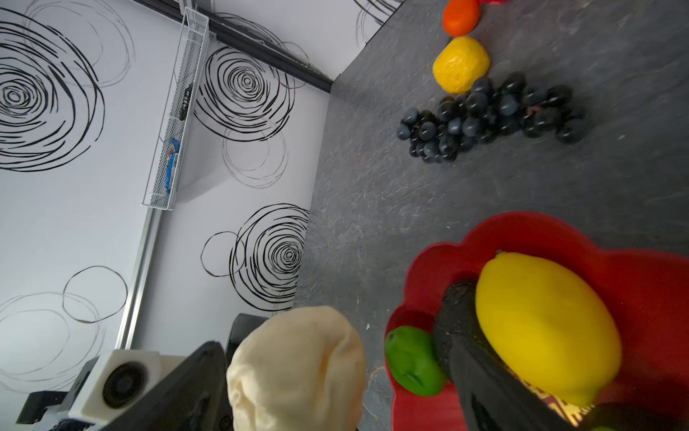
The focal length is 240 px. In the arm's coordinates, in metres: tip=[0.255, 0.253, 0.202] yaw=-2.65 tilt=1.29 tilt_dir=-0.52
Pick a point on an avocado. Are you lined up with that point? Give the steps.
Avocado: at (453, 313)
Where the gripper would land if lowered straight down: (524, 353)
Offset right in the picture ~ -0.049 m
Offset up in the picture ~ 0.026 m
Picture right, in the arm's axes = (cos(yaw), sin(yaw)) = (cos(-2.65), sin(-2.65)) = (-0.882, -0.472)
Picture up, in the arm's axes = (-sin(yaw), cos(yaw)) = (0.472, -0.882)
Move = offset right * picture right + offset up * picture up = -0.049 * (-0.882, -0.472) + 0.026 * (0.472, -0.882) = (0.055, 0.000) m
Target = tip + move = (0.255, 0.253) + (0.055, 0.000) = (0.310, 0.253) m
Length of the move = sqrt(0.055**2 + 0.000**2) = 0.055 m
Lined up (within 0.02 m)? 0.055 >= 0.02, so no
